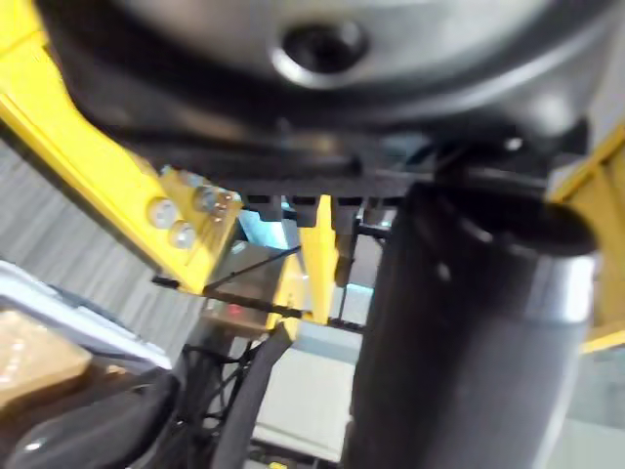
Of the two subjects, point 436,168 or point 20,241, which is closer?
point 436,168

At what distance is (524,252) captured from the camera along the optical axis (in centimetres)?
4.2

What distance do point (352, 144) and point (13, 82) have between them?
734 mm

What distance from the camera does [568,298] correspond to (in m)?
0.043

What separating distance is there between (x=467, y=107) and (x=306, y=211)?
7.6cm

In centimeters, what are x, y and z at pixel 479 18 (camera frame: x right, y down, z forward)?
(2.0, -3.1, 3.8)

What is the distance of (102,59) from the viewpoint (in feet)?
0.143

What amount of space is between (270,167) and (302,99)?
19 mm

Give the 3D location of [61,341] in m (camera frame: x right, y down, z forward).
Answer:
(-0.316, 0.108, 0.348)

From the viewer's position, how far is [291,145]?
52 mm

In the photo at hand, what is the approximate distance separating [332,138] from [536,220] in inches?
1.42

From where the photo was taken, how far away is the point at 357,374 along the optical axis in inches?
2.74

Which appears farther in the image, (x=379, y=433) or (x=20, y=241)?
(x=20, y=241)

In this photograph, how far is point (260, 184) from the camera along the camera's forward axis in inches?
2.97

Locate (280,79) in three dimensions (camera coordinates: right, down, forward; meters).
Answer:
(-0.007, -0.026, 0.045)

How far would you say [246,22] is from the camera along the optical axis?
0.040 meters

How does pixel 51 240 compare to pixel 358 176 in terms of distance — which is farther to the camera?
pixel 51 240

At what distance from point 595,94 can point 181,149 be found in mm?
72

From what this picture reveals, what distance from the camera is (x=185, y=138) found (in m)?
0.052

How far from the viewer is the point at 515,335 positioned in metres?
0.045

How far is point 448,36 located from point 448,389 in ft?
0.177
